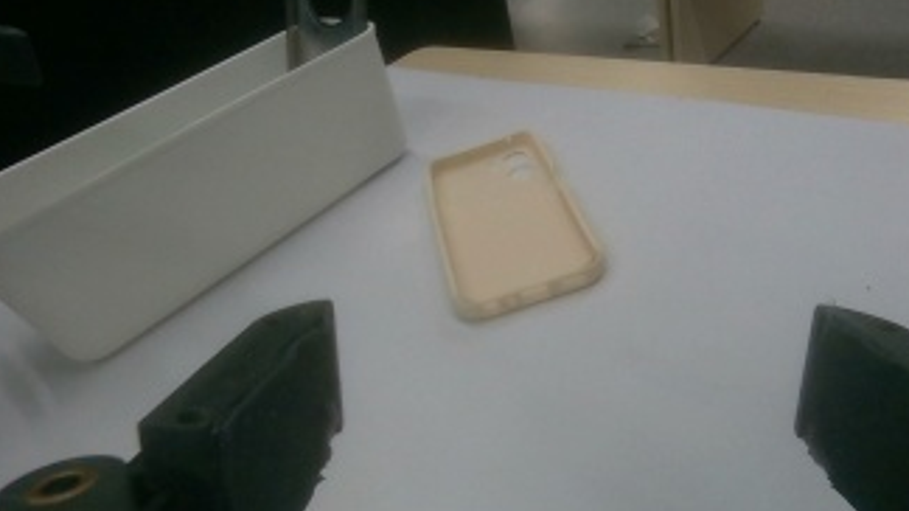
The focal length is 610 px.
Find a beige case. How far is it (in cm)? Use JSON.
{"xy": [520, 248], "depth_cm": 34.7}
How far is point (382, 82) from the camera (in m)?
0.424
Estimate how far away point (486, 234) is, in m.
0.364
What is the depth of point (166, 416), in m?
0.064
